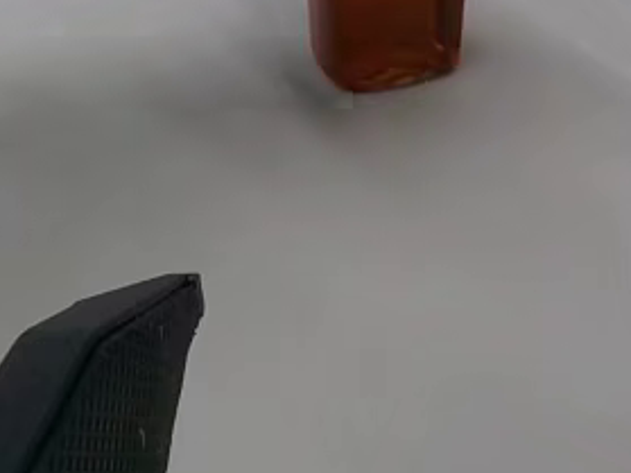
The estimated depth of point 399,66 from the camera is 13.6 inches.
The camera's distance to point 161,363 comes out to 3.7 inches.
The camera is separated from point 523,48 by 14.5 inches.
